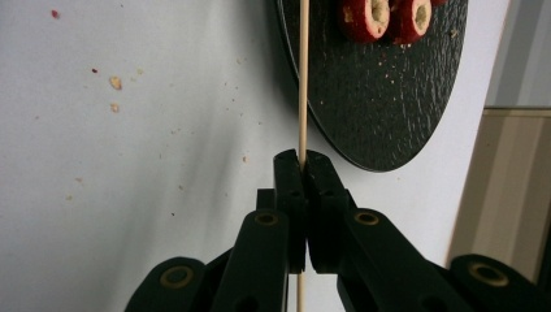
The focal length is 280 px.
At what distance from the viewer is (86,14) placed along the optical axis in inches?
3.33

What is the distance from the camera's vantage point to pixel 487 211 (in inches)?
47.58

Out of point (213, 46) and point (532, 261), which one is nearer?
point (213, 46)

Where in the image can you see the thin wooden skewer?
[302,85]

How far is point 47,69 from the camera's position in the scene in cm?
8.0

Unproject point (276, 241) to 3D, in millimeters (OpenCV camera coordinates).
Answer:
(0, 19, 61)

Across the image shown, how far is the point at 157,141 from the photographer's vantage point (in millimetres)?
104

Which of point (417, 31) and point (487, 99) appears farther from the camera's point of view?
point (487, 99)

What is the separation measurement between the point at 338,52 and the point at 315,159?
7.8 cm

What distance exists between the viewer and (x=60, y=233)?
0.09 meters

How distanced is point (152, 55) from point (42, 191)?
0.06 metres

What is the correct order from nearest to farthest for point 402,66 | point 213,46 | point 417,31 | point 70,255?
point 70,255, point 213,46, point 417,31, point 402,66

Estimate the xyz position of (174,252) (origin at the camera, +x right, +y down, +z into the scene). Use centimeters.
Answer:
(-4.1, 4.0, 11.5)

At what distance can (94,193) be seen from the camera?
93 mm

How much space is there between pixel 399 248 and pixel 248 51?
0.330 feet

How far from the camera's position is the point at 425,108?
0.22 metres

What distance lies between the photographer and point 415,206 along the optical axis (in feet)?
0.91

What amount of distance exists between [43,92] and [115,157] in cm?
2.7
